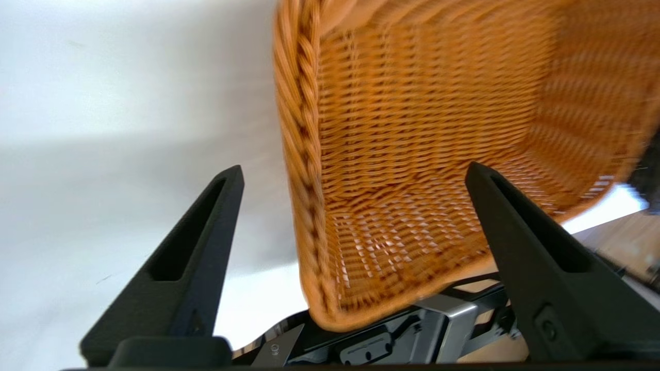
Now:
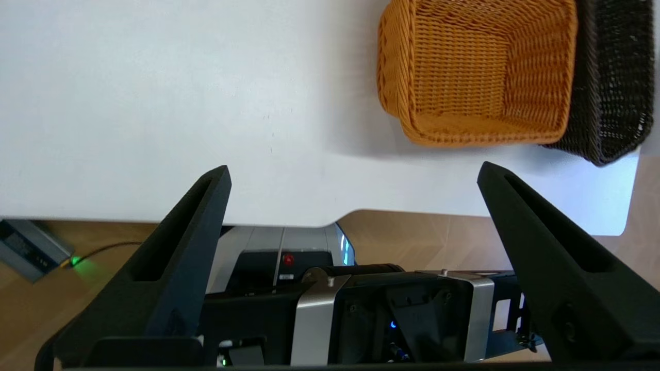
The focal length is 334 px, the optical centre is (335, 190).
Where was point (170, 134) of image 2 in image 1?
out of view
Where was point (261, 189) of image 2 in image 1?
hidden
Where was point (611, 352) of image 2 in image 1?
on the gripper
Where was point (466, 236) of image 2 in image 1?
hidden
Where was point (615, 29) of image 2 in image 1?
out of view
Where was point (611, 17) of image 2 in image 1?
out of view
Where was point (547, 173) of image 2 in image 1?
hidden
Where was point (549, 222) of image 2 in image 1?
on the gripper
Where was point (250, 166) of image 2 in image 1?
hidden
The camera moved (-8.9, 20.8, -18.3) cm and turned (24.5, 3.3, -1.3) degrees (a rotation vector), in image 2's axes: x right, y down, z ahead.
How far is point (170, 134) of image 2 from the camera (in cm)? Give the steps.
In image 1: out of view, so can't triangulate
Depth ≈ 30.4 cm
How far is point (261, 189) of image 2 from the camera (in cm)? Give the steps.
In image 1: hidden, so can't triangulate
Depth ≈ 35.1 cm
